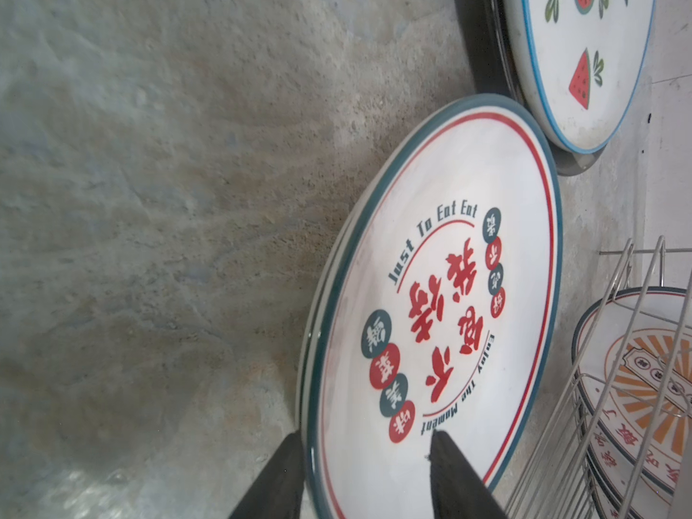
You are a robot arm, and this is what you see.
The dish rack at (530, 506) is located 0.35 metres from the end effector's fingertips.
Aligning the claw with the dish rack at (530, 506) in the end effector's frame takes 0.18 metres right and 0.28 metres down.
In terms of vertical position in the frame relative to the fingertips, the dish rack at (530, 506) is further down.
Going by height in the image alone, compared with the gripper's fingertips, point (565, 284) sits higher.
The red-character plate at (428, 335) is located 0.07 metres from the end effector's fingertips.
